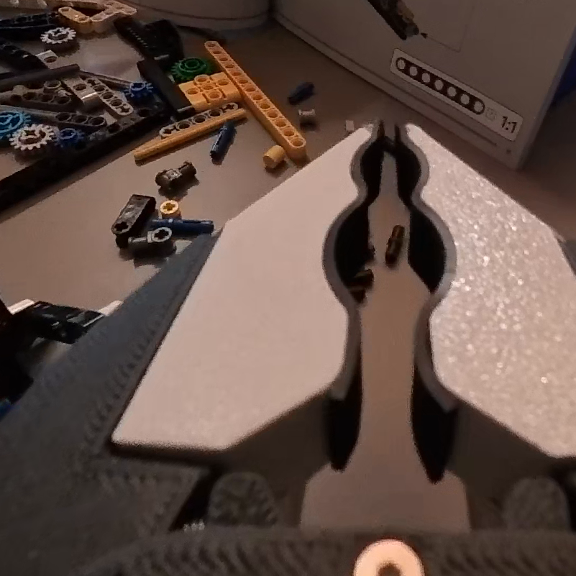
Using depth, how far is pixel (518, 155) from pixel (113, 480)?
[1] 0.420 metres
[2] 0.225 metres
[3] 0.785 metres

[2]

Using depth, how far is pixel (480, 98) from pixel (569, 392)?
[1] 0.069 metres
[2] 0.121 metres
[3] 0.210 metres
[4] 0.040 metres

[3]

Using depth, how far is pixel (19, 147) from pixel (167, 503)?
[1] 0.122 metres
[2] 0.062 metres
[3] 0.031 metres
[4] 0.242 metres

[4]

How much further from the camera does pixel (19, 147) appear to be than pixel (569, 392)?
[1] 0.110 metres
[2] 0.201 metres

[2]

